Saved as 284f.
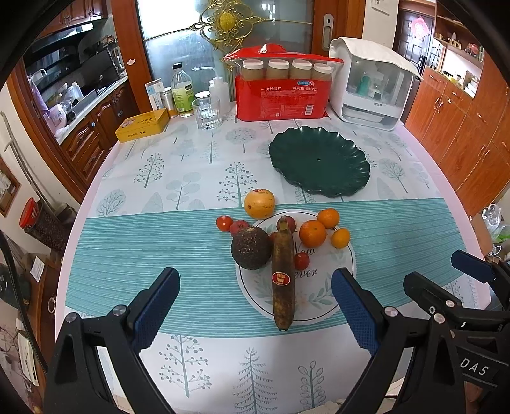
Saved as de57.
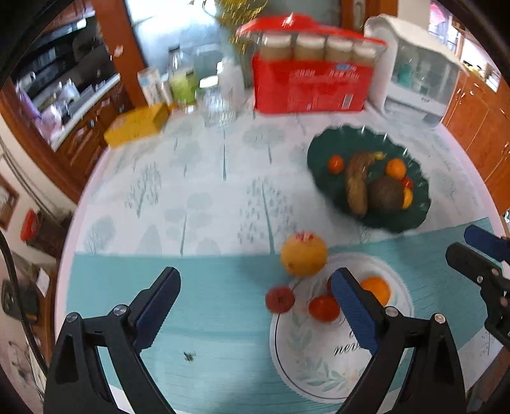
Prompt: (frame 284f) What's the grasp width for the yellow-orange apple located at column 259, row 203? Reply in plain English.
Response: It measures about 5.3 cm.

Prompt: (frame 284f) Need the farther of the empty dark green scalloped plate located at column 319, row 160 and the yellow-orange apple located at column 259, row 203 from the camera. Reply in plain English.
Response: The empty dark green scalloped plate, I'd say.

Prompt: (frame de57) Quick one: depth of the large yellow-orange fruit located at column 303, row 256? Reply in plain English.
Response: 19.9 cm from the camera.

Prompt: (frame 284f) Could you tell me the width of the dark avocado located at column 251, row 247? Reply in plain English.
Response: About 5.6 cm across.

